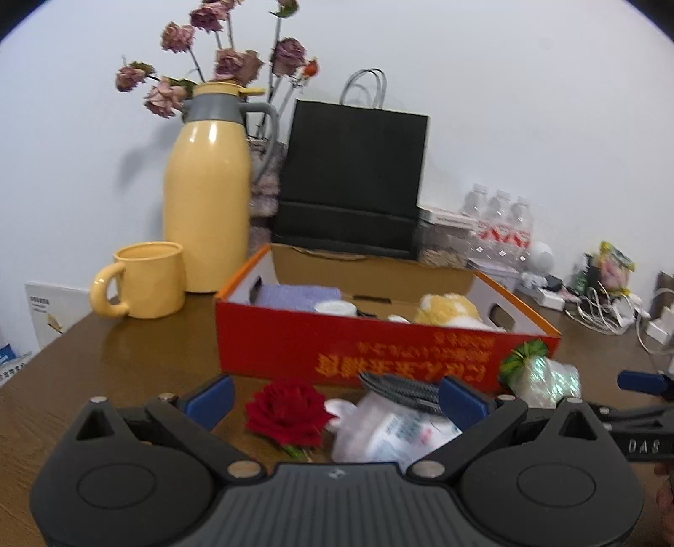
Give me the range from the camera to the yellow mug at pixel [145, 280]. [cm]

Approx. 32 centimetres

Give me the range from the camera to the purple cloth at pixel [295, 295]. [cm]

Approx. 36 centimetres

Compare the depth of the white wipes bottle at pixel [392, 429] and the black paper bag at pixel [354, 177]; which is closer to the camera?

The white wipes bottle

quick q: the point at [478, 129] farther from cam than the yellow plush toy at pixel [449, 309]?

Yep

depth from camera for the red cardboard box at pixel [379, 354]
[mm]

Approx. 254 millimetres

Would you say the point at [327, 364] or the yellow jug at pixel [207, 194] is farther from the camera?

The yellow jug at pixel [207, 194]

